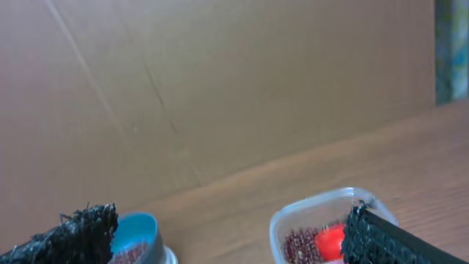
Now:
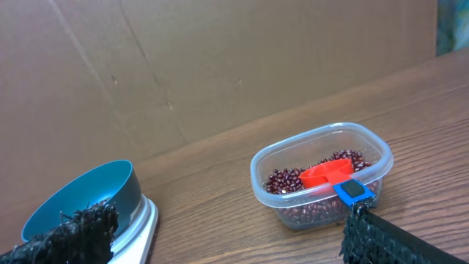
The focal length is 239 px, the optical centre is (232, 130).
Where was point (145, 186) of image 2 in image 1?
[163, 232]
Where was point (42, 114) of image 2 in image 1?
[65, 158]
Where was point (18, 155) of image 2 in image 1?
[41, 194]
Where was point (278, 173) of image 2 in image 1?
[293, 233]
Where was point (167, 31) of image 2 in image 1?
[185, 85]
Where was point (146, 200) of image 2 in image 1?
[168, 252]
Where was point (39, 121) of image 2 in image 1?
[62, 164]
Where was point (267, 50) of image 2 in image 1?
[277, 100]
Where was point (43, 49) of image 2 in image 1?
[71, 100]
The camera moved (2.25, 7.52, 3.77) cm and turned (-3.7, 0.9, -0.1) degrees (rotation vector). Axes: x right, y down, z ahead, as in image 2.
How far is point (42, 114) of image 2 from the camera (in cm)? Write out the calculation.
Same point in image 1: (65, 158)
Lens distortion: small
Corrected for the turn = (65, 158) rotated by (3.7, -0.9, 0.1) degrees = (60, 142)
Shift in y = 142 − 114 = 28 px
Pixels from centre = 142 − 130 = 12 px
Depth = (focal length × move down − pixels from centre × move ahead) ÷ shift = (239 × 7.52 − 12 × 3.77) ÷ 28 = (1797.28 − 45.24) ÷ 28 = 1752.04 ÷ 28 = 62.6 cm
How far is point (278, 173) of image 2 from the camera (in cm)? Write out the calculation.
Same point in image 1: (293, 233)
Lens distortion: small
Corrected for the turn = (293, 233) rotated by (3.7, -0.9, 0.1) degrees = (287, 215)
Shift in y = 215 − 173 = 42 px
Pixels from centre = 215 − 130 = 85 px
Depth = (focal length × move down − pixels from centre × move ahead) ÷ shift = (239 × 7.52 − 85 × 3.77) ÷ 42 = (1797.28 − 320.45) ÷ 42 = 1476.83 ÷ 42 = 35.2 cm
